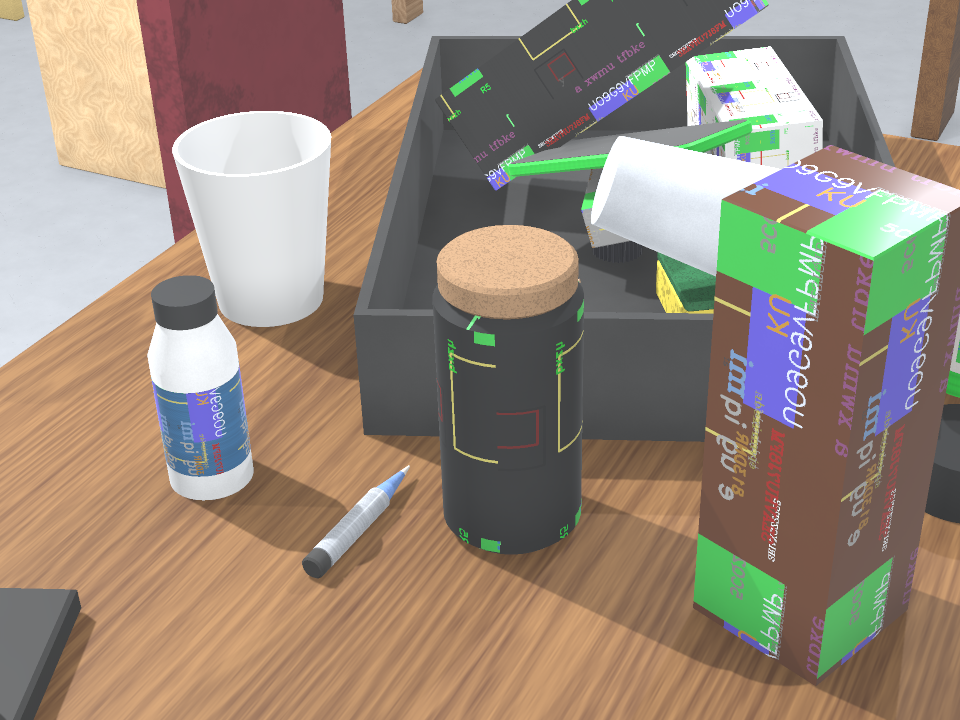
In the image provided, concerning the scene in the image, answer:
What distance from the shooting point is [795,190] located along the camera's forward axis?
551 millimetres

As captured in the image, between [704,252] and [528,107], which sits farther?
[528,107]

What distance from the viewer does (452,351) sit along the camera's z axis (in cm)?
63.9

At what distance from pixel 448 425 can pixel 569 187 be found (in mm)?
392

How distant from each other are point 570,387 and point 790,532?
12.0cm

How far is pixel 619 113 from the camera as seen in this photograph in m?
1.09

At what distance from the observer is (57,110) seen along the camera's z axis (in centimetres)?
292.6

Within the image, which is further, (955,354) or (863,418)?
(955,354)

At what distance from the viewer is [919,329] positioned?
1.809ft

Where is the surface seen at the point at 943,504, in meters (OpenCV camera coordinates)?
(0.224, 0.070, 0.703)

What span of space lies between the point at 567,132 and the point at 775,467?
407 mm

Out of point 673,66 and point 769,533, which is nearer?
point 769,533

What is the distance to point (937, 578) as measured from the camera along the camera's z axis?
2.207ft

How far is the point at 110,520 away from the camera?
725mm

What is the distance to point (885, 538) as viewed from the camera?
0.61 m

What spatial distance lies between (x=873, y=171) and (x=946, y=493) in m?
0.21

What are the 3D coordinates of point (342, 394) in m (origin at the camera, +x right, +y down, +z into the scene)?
(-0.077, 0.019, 0.814)
